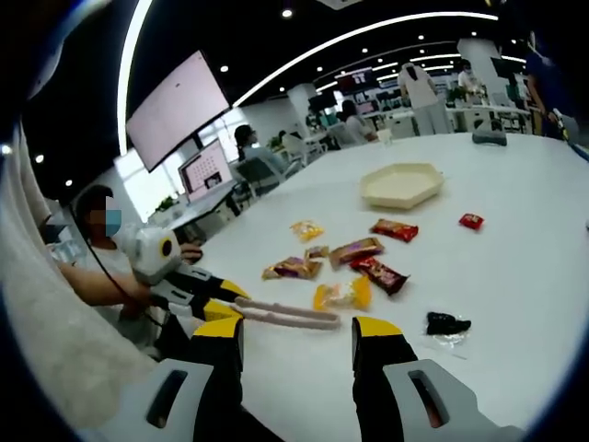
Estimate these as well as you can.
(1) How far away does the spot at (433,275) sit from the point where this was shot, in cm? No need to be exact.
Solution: The depth is 20 cm.
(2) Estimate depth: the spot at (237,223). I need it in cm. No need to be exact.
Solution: About 69 cm.
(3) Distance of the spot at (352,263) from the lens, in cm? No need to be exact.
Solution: That's 28 cm.
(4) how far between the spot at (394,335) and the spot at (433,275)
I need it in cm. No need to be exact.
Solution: About 17 cm apart.
